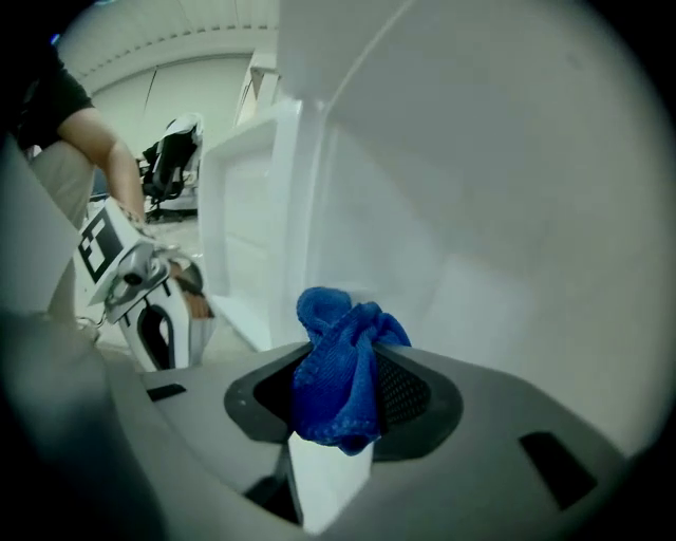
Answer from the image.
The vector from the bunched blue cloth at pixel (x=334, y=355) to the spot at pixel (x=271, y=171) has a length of 16.5cm.
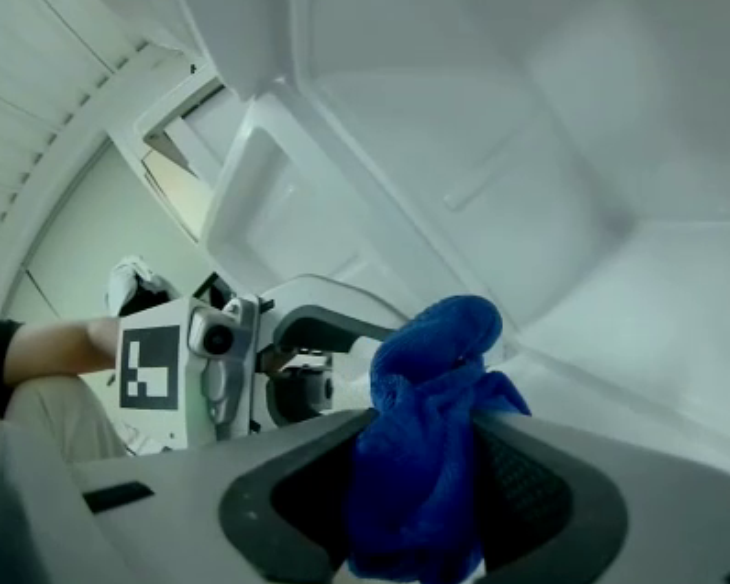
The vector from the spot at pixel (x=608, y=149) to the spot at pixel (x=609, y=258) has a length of 10.5cm.
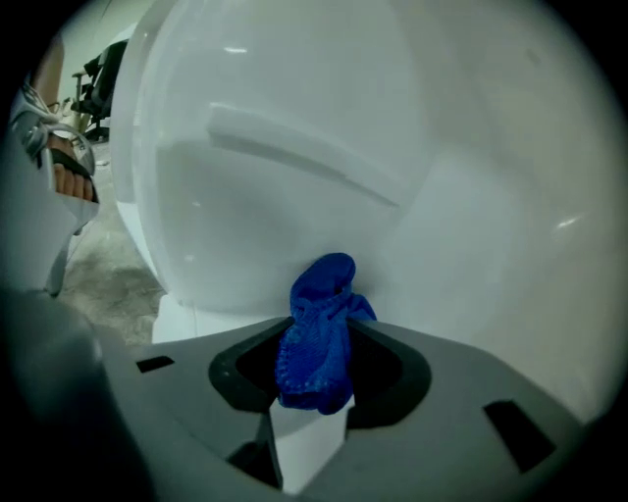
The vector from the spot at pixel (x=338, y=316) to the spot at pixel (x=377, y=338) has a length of 3.4cm.
